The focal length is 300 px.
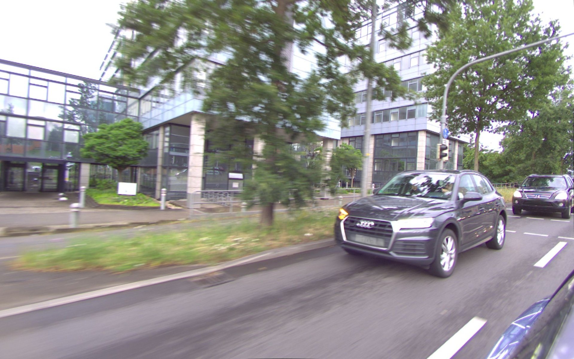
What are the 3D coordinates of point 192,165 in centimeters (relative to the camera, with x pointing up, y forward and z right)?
(65, 1930, -590)

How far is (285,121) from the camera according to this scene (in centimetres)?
675

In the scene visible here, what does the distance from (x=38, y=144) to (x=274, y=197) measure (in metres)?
29.0

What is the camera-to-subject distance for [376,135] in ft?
143

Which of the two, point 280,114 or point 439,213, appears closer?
point 439,213

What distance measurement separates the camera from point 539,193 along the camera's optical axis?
11419mm

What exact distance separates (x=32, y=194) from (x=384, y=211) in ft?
97.5

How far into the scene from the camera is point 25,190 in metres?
26.2

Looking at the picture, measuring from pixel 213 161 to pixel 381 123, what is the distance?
38.5 metres

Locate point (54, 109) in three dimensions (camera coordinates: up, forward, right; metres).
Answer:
(5.76, 26.46, -20.41)

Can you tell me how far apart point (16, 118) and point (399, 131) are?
41.4 m

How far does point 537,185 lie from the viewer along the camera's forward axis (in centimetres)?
1327

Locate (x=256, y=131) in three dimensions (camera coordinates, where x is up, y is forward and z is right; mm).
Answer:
(1007, 6963, -615)

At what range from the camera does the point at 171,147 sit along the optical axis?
2406cm

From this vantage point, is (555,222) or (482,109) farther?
(482,109)

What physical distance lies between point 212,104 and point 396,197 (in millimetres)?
4142

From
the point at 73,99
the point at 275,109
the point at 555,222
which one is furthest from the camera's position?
the point at 73,99

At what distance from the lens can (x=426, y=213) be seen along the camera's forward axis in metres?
4.41

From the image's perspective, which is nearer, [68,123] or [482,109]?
[482,109]

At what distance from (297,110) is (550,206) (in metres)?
11.1

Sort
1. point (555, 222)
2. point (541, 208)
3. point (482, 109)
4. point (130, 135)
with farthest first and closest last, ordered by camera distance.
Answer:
point (130, 135) → point (482, 109) → point (541, 208) → point (555, 222)

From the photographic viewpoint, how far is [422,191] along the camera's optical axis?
642 cm

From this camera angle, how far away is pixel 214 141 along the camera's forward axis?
7.70m
